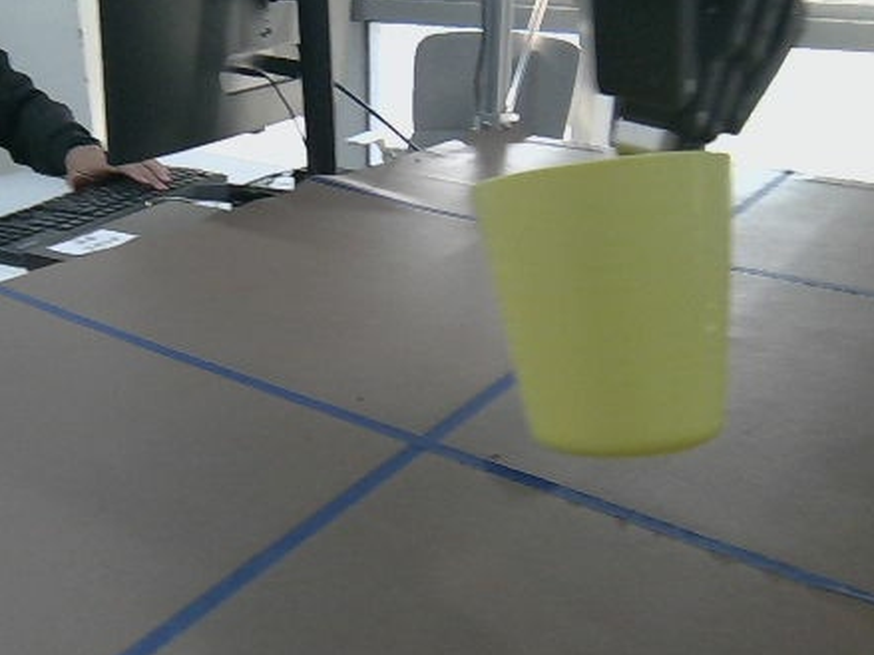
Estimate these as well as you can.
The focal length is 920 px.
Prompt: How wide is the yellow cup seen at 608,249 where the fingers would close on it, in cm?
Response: 7 cm

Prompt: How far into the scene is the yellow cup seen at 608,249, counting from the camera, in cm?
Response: 27 cm

